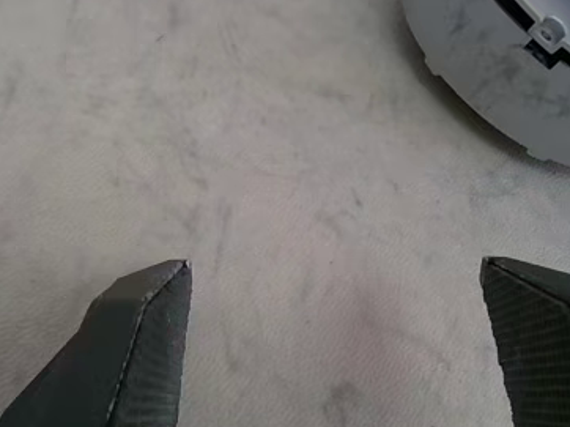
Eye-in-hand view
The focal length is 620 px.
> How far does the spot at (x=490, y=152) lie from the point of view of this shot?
about 6.5 inches
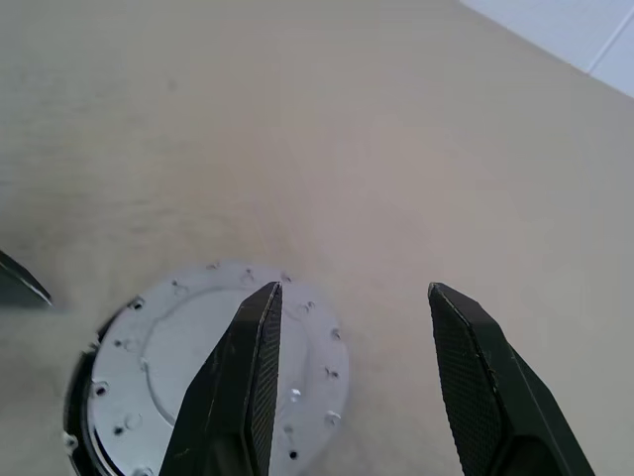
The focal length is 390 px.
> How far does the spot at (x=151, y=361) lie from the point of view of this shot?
about 5.9 inches
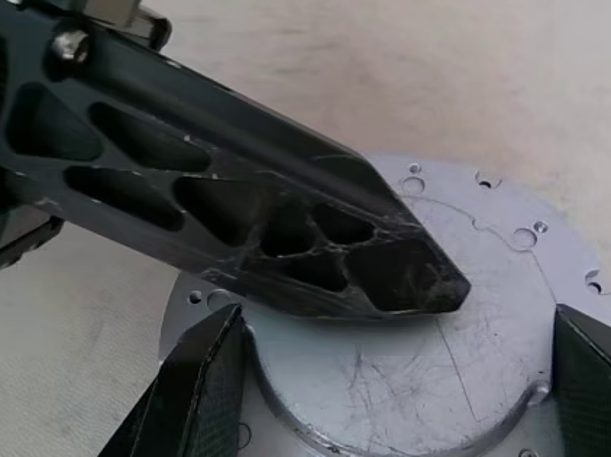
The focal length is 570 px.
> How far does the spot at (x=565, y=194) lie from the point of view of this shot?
about 6.3 inches
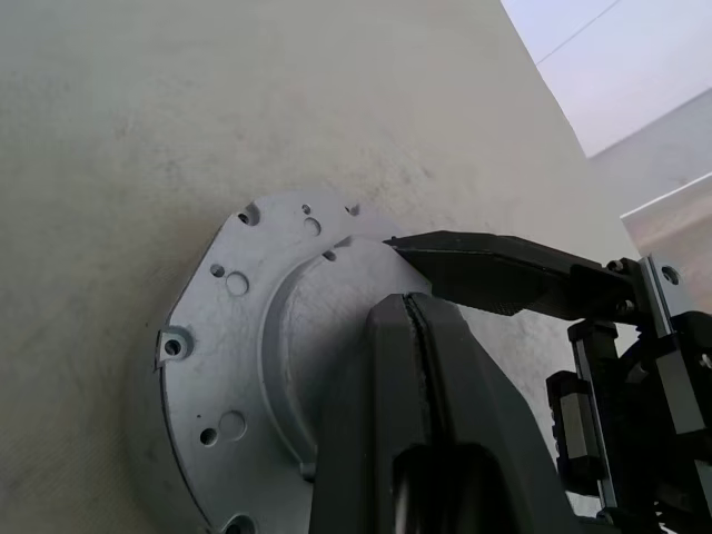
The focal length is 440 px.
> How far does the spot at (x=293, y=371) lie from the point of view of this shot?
about 3.5 inches
